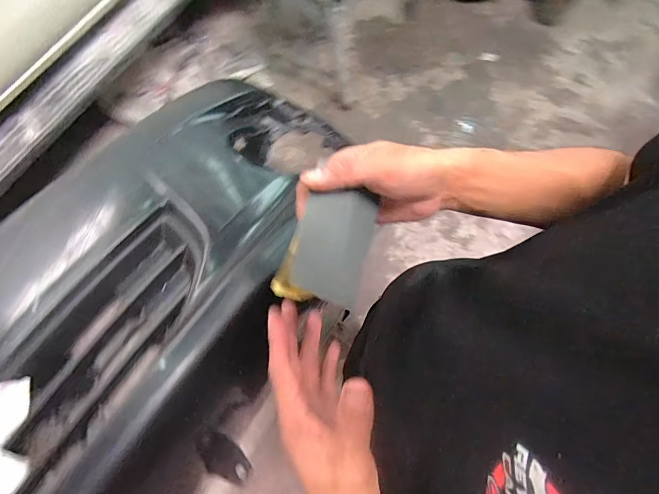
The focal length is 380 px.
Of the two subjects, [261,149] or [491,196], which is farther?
[261,149]

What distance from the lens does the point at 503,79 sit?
155.7 cm

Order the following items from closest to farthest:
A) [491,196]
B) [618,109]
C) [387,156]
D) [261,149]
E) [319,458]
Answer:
[319,458], [387,156], [491,196], [261,149], [618,109]

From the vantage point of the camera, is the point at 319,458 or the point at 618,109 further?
the point at 618,109

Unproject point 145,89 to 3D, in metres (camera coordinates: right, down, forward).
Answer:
(-0.758, -0.645, 1.547)

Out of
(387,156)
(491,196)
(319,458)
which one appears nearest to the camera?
(319,458)

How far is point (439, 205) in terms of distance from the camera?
1.160 ft

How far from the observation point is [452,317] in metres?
0.454

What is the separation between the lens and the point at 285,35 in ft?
5.580

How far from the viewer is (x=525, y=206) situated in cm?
37.0

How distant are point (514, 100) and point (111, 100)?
1.605 m

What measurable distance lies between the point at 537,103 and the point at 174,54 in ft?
5.072

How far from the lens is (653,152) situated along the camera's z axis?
327 millimetres

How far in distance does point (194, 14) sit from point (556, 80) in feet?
4.884

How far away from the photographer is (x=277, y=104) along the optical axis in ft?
2.438

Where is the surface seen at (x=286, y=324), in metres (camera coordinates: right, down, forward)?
(-0.038, 0.070, 0.337)

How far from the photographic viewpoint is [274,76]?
1.616m

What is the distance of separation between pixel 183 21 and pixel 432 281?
1.632 meters

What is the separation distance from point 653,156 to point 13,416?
25.68 inches

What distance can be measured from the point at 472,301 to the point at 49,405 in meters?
0.483

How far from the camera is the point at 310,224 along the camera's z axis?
29.7 centimetres

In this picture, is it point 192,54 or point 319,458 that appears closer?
point 319,458

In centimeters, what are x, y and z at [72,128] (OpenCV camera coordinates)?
(-97.2, -44.7, 142.5)
